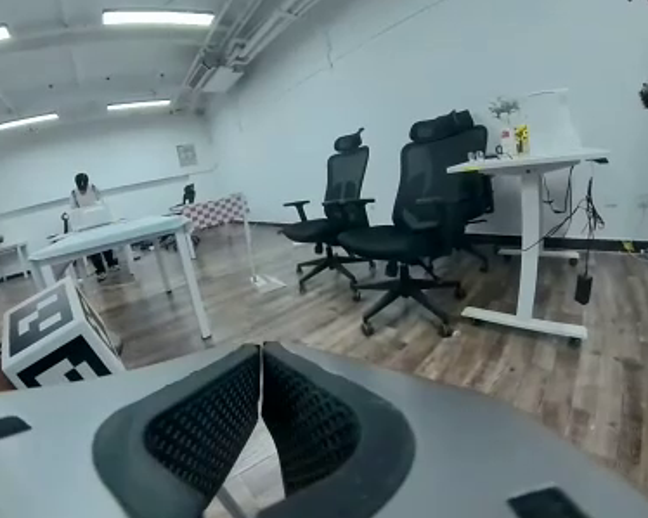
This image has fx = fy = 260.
depth at the spot at 68,160: 3.42 meters
farther item, the spot at 388,87 vs the spot at 45,219: The spot at 45,219
the spot at 45,219 distance from the spot at 162,125: 3.24 meters
